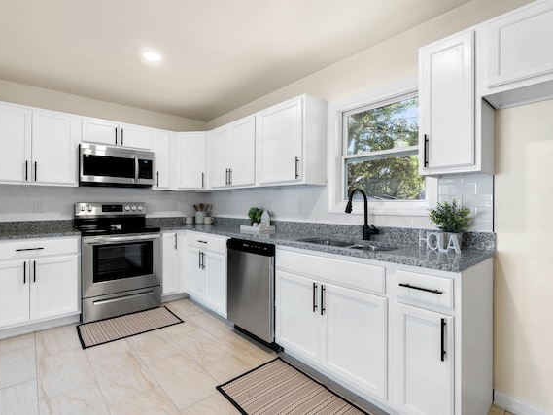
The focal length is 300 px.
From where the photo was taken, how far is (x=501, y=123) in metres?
1.94

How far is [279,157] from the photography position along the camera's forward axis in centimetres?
299

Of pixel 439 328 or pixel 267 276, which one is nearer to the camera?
pixel 439 328

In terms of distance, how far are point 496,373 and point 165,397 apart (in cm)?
213

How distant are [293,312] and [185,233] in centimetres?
202

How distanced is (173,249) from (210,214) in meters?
1.04

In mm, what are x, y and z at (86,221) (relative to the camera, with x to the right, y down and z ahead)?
(-2342, 168, 3620)

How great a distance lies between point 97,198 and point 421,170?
3.67 meters

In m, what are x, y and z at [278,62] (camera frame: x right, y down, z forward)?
(0.02, -1.37, 2.84)

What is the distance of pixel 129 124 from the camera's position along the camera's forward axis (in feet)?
12.1

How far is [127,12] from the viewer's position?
2077mm

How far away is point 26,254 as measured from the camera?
2.76 m

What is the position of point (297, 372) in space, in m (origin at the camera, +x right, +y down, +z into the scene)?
(0.16, 1.24, 2.26)

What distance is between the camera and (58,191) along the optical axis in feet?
11.4

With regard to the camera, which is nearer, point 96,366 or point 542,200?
point 542,200

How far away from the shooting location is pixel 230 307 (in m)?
2.93

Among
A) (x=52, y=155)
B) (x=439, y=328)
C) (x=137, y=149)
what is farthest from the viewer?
(x=137, y=149)

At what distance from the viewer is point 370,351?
1857 millimetres

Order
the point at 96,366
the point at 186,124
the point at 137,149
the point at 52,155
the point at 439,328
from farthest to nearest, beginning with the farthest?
the point at 186,124 → the point at 137,149 → the point at 52,155 → the point at 96,366 → the point at 439,328

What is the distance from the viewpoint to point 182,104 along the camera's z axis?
13.1 ft

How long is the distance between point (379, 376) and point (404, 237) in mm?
1024

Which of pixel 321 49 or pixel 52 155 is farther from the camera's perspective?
pixel 52 155

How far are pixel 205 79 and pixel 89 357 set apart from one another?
2836 mm
